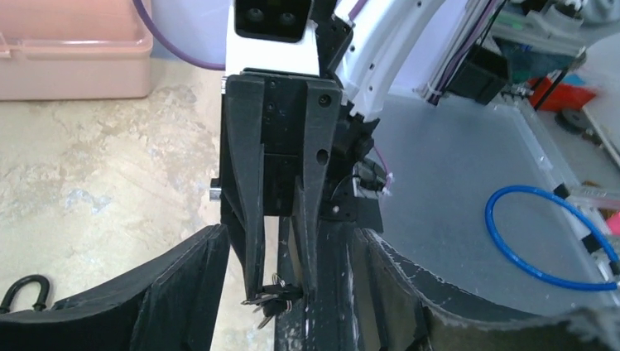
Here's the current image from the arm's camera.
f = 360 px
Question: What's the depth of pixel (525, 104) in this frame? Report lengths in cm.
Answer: 90.2 cm from the camera.

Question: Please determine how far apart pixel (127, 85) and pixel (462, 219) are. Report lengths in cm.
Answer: About 60.5 cm.

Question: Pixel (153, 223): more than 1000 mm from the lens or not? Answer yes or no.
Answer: No.

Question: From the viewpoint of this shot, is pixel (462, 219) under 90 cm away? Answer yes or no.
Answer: Yes.

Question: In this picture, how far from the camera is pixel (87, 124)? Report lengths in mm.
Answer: Looks like 561 mm.

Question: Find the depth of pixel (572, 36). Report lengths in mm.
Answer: Roughly 1219 mm.

